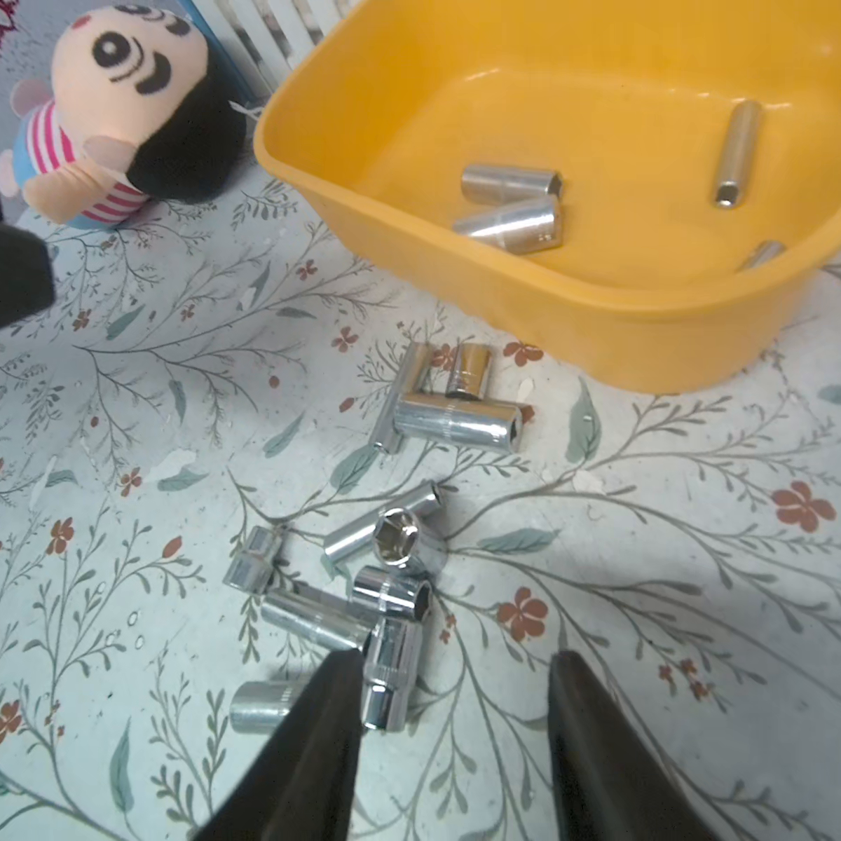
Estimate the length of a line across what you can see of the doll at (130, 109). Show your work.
Actual size: about 15.6 cm
Edge pixels: (15, 141), (233, 82)
Size in pixels = sqrt((233 - 15)^2 + (141 - 82)^2) = 226 px
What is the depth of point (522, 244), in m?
0.21
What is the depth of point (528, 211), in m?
0.20
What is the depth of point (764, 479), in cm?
14.7
